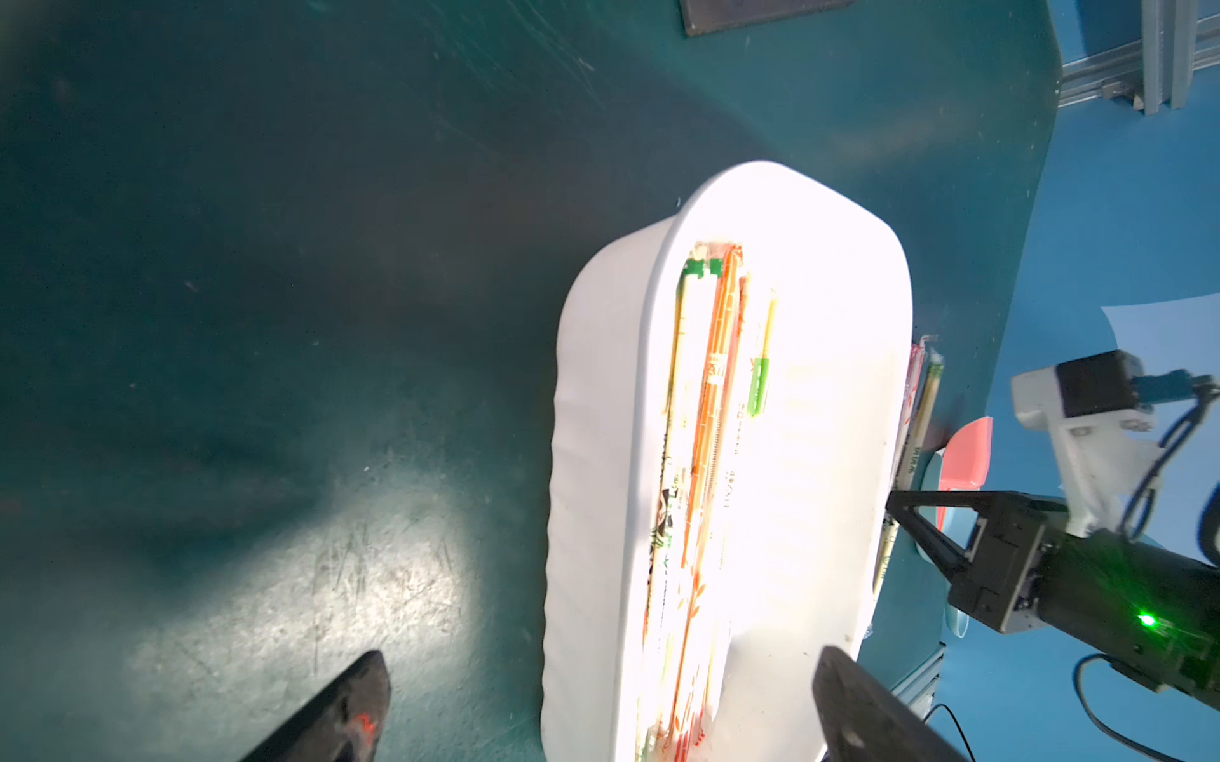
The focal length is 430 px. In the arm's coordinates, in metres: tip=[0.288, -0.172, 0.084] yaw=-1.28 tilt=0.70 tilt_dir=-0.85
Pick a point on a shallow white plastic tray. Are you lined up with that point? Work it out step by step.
Shallow white plastic tray: at (815, 480)
Going straight down, the gripper lands at: (483, 519)
Offset right in the image ≈ 0.163 m
Offset up in the image ≈ -0.014 m (measured parallel to the ground, though from here the point appears above the landing spot)
Image right, in the arm's axes = (cos(yaw), sin(yaw)) = (cos(-1.28), sin(-1.28)) = (0.287, -0.958)
Image up, in the arm's axes = (-sin(yaw), cos(yaw)) = (0.958, 0.287)
Move = offset right · image right + offset up · image up = 0.163 · (0.287, -0.958) + (-0.014) · (0.958, 0.287) = (0.033, -0.160) m
Goal = tip + move = (0.288, -0.172) + (0.033, -0.160) = (0.321, -0.332) m
Distance to move = √(0.033² + (-0.160)²) = 0.163 m
Lined up (within 0.02 m)? 0.163 ≥ 0.02, so no
